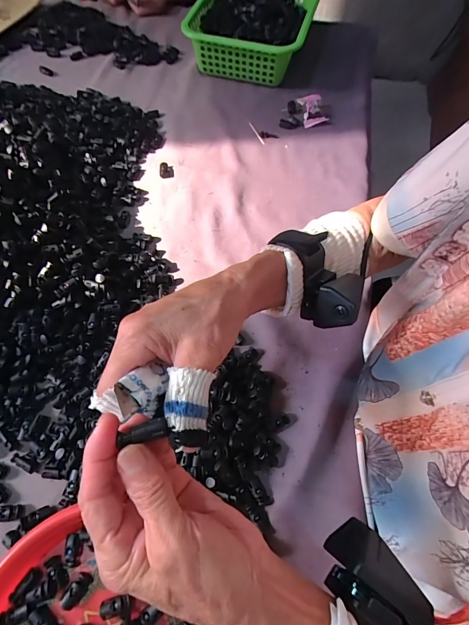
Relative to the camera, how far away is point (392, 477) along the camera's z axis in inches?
12.33

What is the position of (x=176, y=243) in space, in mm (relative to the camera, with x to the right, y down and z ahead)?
(-85, -99, 477)

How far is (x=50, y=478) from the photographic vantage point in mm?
325

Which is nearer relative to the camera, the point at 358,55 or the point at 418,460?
the point at 418,460

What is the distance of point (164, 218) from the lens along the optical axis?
1.633 feet

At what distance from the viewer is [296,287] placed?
26.5 cm

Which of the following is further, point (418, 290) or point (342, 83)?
point (342, 83)

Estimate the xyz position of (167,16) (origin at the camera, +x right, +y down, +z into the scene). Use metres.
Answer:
(-0.158, -0.687, 0.779)

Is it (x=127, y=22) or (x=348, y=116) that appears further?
(x=127, y=22)

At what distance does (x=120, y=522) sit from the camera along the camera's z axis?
0.163 m

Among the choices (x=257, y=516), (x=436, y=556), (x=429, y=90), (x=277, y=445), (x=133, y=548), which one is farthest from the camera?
(x=429, y=90)

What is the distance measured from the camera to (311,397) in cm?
38.0

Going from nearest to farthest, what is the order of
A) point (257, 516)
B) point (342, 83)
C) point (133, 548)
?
point (133, 548), point (257, 516), point (342, 83)

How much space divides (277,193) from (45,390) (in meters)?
0.432

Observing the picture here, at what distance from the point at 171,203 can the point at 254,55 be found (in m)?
0.332

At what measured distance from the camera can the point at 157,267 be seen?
446 millimetres

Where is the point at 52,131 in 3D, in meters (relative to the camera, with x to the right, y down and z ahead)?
(-0.280, -0.276, 0.498)

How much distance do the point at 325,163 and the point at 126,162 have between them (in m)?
0.331

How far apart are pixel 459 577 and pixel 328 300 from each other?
0.215m

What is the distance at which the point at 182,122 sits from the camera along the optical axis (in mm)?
607

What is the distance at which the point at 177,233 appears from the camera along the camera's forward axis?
0.488 meters

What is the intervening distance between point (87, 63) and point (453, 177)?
749 millimetres

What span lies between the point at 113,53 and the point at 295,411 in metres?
0.770
